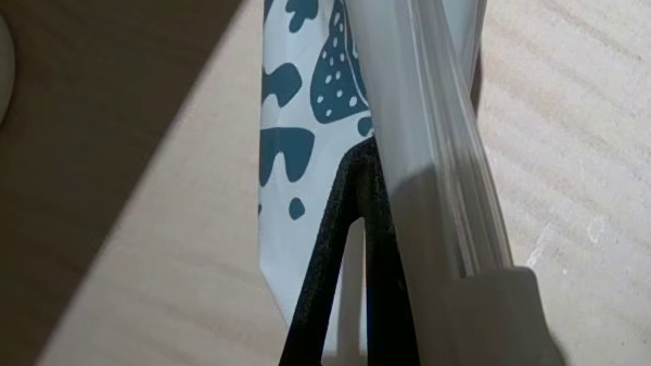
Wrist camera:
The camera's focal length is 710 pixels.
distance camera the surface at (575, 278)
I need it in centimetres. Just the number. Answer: 22.3
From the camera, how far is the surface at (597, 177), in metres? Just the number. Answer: 0.228
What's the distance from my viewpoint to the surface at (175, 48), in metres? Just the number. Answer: 0.265
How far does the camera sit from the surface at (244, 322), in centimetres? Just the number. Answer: 23.8
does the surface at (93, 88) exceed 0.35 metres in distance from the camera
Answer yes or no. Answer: No.
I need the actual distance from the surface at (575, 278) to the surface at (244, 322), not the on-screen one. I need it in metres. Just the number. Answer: 0.109
